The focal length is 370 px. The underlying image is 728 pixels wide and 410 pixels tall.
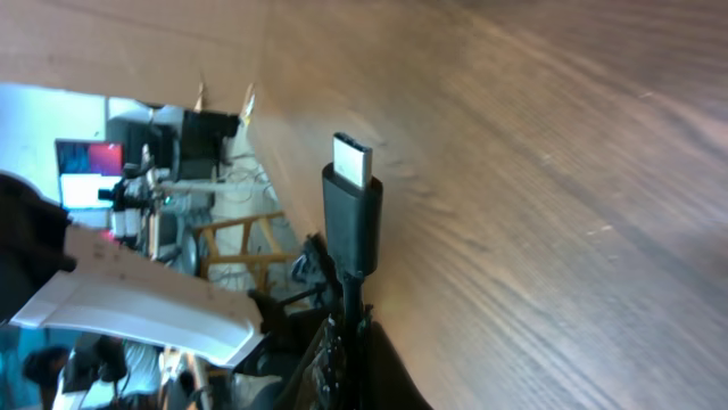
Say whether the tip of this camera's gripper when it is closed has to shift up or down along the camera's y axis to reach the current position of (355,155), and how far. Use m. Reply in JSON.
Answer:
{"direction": "up", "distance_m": 0.045}

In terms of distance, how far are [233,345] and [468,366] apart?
9.10 inches

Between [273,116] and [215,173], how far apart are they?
9.850ft

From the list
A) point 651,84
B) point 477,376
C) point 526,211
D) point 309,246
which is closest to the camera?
point 651,84

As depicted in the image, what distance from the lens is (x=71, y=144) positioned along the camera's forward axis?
2.255 m

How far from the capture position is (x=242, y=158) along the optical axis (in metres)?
3.264

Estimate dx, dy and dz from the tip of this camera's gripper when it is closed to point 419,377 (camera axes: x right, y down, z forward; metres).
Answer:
(0.064, 0.157, 0.310)

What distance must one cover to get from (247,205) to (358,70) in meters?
2.896

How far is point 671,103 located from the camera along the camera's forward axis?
0.724 feet

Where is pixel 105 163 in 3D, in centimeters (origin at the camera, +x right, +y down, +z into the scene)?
(-166.1, -25.7, 237.8)

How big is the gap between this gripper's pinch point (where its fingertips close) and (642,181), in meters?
0.232

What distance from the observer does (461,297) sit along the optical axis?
1.164 feet

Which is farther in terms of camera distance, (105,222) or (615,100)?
(105,222)

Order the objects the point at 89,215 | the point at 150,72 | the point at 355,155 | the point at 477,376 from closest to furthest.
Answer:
the point at 355,155, the point at 477,376, the point at 150,72, the point at 89,215

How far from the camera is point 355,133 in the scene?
499 mm

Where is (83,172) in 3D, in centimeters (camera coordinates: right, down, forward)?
(-176.0, -19.4, 232.1)

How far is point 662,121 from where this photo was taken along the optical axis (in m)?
0.224

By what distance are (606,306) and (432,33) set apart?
0.960 ft

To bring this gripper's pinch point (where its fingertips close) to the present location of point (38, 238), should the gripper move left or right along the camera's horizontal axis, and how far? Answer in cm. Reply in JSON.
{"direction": "left", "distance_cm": 21.1}

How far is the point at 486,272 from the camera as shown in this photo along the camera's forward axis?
33.1 centimetres

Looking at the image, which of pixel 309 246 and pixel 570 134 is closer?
pixel 570 134

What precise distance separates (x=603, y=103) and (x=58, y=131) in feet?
13.290

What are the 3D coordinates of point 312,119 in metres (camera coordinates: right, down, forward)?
(-0.079, -0.136, 0.598)

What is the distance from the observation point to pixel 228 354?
0.372m

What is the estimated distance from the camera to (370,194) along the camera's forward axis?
78 mm

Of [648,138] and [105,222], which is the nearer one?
[648,138]

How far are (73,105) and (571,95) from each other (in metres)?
4.002
